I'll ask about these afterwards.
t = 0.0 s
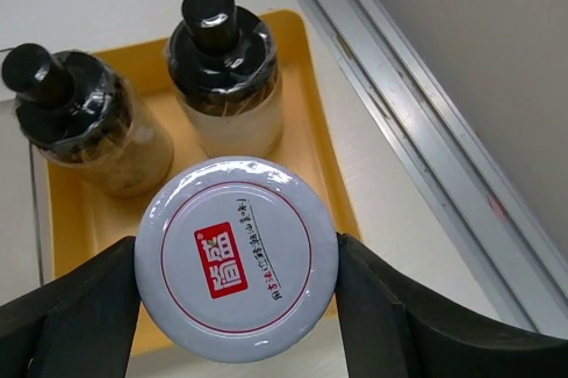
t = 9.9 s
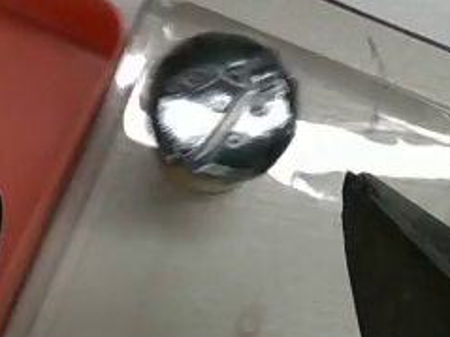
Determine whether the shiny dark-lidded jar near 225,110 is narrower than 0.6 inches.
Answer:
No.
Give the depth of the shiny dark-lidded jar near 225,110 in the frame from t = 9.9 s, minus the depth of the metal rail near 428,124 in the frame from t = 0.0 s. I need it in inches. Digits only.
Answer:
-6.4
